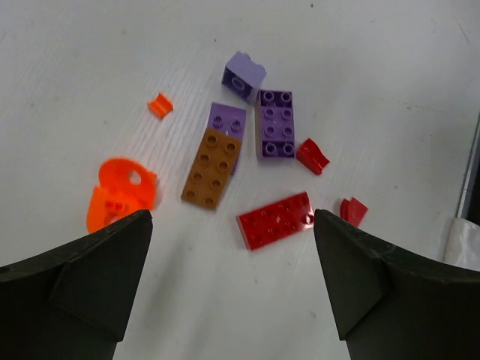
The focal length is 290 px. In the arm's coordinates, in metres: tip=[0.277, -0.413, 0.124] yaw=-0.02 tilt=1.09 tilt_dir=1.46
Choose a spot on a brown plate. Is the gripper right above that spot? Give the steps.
Brown plate: pixel (211, 168)
Spot straight below the gripper: (215, 226)
Error right in the image ≈ -0.005 m
Error up in the image ≈ 0.045 m
Image right, in the arm's axes = (cos(yaw), sin(yaw)) = (cos(-0.02), sin(-0.02)) = (1.000, -0.020)
Image up, in the arm's axes = (-sin(yaw), cos(yaw)) = (0.020, 1.000)
Move = error right × image right + error up × image up = -0.005 × (1.000, -0.020) + 0.045 × (0.020, 1.000) = (-0.004, 0.045) m
Goal = tip + move = (0.277, -0.413) + (-0.004, 0.045) = (0.273, -0.368) m
Distance to move = √((-0.004)² + 0.045²) = 0.045 m
Lined up (within 0.02 m)? 0.045 ≥ 0.02, so no
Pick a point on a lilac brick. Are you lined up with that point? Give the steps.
Lilac brick: pixel (246, 70)
Spot straight below the gripper: (215, 226)
Error right in the image ≈ 0.022 m
Error up in the image ≈ 0.128 m
Image right, in the arm's axes = (cos(yaw), sin(yaw)) = (cos(-0.02), sin(-0.02)) = (1.000, -0.020)
Image up, in the arm's axes = (-sin(yaw), cos(yaw)) = (0.020, 1.000)
Move = error right × image right + error up × image up = 0.022 × (1.000, -0.020) + 0.128 × (0.020, 1.000) = (0.025, 0.128) m
Goal = tip + move = (0.277, -0.413) + (0.025, 0.128) = (0.302, -0.285) m
Distance to move = √(0.025² + 0.128²) = 0.130 m
Lined up (within 0.02 m)? 0.130 ≥ 0.02, so no
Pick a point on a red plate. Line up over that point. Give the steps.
Red plate: pixel (276, 220)
Spot straight below the gripper: (215, 226)
Error right in the image ≈ 0.051 m
Error up in the image ≈ 0.004 m
Image right, in the arm's axes = (cos(yaw), sin(yaw)) = (cos(-0.02), sin(-0.02)) = (1.000, -0.020)
Image up, in the arm's axes = (-sin(yaw), cos(yaw)) = (0.020, 1.000)
Move = error right × image right + error up × image up = 0.051 × (1.000, -0.020) + 0.004 × (0.020, 1.000) = (0.051, 0.003) m
Goal = tip + move = (0.277, -0.413) + (0.051, 0.003) = (0.328, -0.410) m
Distance to move = √(0.051² + 0.003²) = 0.051 m
Lined up before moving (within 0.02 m)? 0.051 ≥ 0.02, so no
